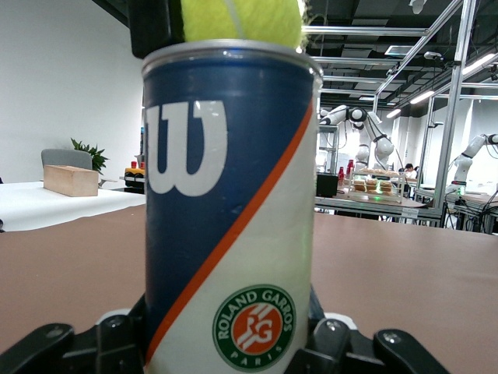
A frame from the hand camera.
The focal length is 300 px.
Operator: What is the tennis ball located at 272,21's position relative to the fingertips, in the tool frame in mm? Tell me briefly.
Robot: About 17 millimetres right, 121 millimetres up and 60 millimetres back.
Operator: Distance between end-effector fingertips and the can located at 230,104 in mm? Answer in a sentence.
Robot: Distance is 116 millimetres.
